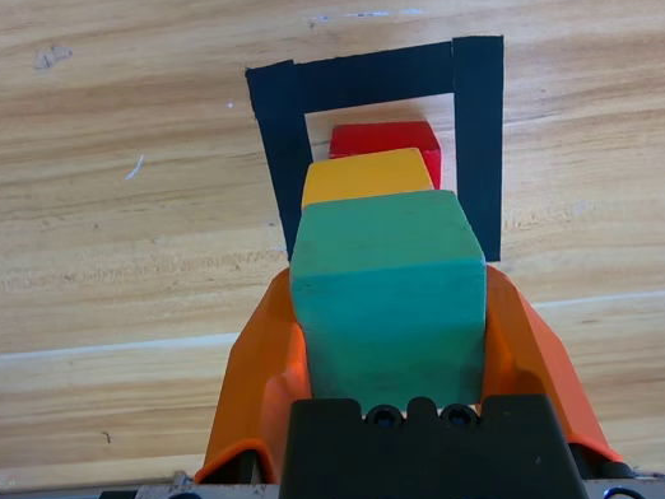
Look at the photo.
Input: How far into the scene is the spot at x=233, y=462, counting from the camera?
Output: Close to 9 centimeters.
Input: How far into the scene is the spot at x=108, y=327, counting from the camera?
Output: Close to 27 centimeters.
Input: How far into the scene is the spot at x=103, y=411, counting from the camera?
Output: Close to 30 centimeters.
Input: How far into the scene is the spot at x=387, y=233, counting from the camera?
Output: Close to 11 centimeters.
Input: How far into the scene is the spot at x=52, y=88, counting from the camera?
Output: Close to 21 centimeters.
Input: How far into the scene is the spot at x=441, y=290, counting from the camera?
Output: Close to 11 centimeters.
